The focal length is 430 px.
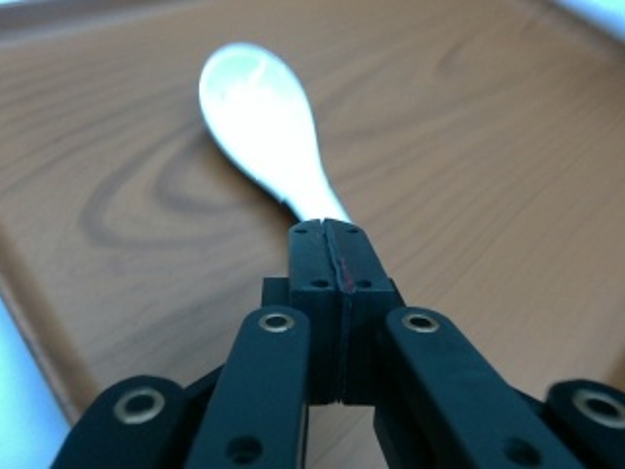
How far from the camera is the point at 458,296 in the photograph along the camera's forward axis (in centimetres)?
15.7

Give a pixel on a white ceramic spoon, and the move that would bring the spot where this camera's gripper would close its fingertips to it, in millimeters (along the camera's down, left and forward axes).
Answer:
(262, 118), offset (-55, 22, 59)

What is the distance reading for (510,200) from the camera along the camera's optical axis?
0.639 feet

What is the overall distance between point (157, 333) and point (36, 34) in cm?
15.6

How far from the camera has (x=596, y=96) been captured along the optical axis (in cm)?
26.8

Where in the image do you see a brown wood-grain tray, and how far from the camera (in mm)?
(502, 176), 203 mm

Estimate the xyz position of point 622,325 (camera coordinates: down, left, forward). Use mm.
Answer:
(34, -117, 168)

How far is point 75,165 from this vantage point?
0.488ft

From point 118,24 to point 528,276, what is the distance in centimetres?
21.8

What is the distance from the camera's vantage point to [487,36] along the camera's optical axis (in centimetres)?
28.2

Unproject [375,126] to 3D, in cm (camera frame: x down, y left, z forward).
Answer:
(-5.1, -2.9, 20.3)

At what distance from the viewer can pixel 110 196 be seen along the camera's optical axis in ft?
0.48

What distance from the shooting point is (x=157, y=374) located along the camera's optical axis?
116 mm

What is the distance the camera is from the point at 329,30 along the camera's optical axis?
242 mm

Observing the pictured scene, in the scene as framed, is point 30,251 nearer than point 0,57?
Yes

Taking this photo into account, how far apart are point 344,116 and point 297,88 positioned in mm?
30

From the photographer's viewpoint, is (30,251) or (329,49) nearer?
(30,251)

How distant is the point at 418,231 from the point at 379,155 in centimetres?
4.1

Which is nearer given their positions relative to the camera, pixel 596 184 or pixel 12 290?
pixel 12 290
